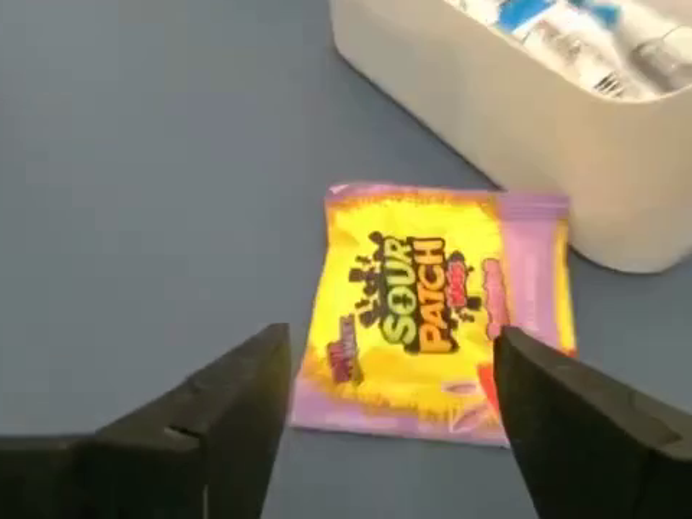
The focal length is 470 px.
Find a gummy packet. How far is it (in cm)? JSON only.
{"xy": [446, 267], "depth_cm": 14.8}
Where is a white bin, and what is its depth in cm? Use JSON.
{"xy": [668, 165], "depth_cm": 11.5}
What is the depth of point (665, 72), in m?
0.181
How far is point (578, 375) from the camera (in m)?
0.079
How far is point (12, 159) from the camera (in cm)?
18.2
